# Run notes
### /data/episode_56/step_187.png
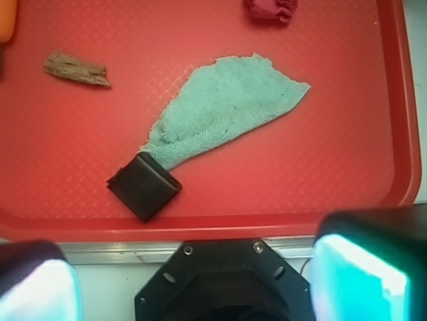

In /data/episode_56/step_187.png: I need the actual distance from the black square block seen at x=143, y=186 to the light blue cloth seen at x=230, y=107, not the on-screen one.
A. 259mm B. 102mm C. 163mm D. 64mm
B
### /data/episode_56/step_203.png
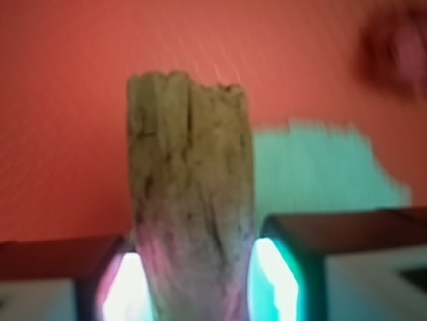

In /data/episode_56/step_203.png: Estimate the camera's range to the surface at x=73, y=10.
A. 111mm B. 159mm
B
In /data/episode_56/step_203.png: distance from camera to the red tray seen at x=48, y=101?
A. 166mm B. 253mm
A
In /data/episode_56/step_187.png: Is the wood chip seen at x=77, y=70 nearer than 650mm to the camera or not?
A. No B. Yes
B
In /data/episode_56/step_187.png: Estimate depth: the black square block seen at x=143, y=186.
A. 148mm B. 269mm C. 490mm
B
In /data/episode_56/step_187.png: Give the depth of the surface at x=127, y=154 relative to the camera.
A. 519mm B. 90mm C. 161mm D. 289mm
D
